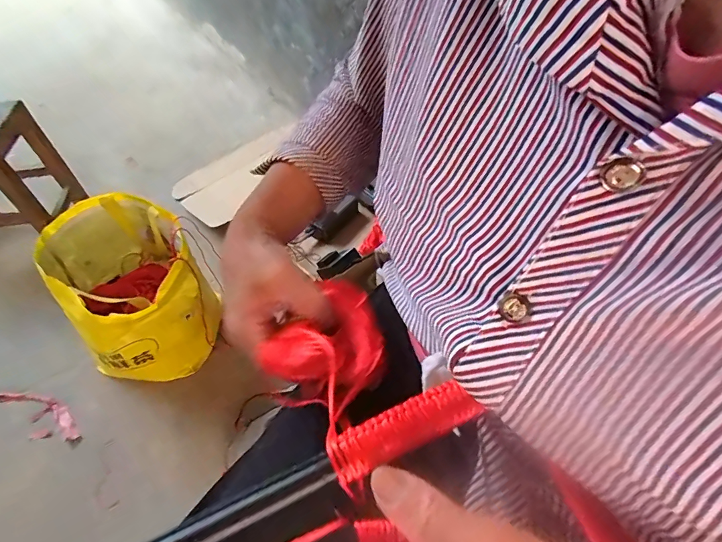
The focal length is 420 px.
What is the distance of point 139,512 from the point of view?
615mm

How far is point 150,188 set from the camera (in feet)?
3.996

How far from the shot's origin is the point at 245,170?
1.174 m

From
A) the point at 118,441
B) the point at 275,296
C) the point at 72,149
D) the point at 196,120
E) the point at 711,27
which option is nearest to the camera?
the point at 711,27

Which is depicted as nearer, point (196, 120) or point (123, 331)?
point (123, 331)

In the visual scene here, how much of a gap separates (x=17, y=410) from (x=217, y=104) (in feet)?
3.423

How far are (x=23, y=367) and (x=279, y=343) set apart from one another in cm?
115.0

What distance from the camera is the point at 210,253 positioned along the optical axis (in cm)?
81.6

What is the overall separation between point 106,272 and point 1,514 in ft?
1.359

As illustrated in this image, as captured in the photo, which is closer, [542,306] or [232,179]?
[542,306]

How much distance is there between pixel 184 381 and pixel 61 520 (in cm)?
26.1

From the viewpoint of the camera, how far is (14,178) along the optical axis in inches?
32.54

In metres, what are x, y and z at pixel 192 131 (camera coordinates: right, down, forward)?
(-0.537, -0.442, 1.293)

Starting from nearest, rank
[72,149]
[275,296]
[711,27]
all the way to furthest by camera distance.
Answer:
1. [711,27]
2. [275,296]
3. [72,149]

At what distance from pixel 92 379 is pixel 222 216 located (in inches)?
22.89

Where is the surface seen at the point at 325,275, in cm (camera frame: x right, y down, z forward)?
(-7.2, 0.8, 82.4)

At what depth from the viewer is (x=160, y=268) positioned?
0.788 meters

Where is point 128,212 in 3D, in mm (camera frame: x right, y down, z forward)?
(-434, -108, 749)

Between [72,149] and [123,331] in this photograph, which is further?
[72,149]

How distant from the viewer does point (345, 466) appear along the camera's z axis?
0.687 feet

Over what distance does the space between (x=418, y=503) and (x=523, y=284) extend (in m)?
0.113

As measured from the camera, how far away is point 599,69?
162mm

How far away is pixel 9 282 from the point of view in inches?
38.71
